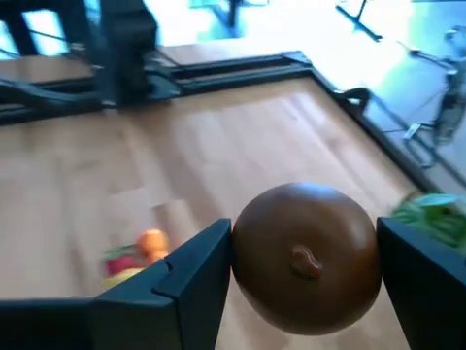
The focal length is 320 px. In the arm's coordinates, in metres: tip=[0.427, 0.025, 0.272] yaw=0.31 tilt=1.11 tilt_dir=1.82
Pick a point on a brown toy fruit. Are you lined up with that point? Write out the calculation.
Brown toy fruit: pixel (306, 268)
Where the gripper would land, going straight down: (309, 227)
Error right in the image ≈ -0.005 m
Error up in the image ≈ -0.023 m
Image right, in the arm's axes = (cos(yaw), sin(yaw)) = (cos(0.31), sin(0.31)) = (0.952, 0.305)
Image up, in the arm's axes = (-sin(yaw), cos(yaw)) = (-0.305, 0.952)
Move = error right × image right + error up × image up = -0.005 × (0.952, 0.305) + (-0.023) × (-0.305, 0.952) = (0.002, -0.023) m
Goal = tip + move = (0.427, 0.025) + (0.002, -0.023) = (0.429, 0.002) m
Length of the move = √(0.002² + (-0.023)²) = 0.023 m
Lined up (within 0.02 m)? 0.023 ≥ 0.02, so no
